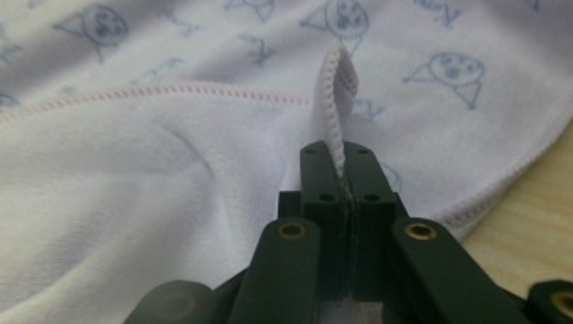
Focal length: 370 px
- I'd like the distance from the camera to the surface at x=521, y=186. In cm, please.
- 9.5 cm
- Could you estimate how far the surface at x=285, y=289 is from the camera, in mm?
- 56 mm
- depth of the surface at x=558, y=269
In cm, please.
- 9.5 cm
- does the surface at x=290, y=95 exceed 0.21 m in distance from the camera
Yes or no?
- no
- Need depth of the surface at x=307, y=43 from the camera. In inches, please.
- 6.3 in
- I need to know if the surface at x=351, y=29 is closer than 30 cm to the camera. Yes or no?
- yes
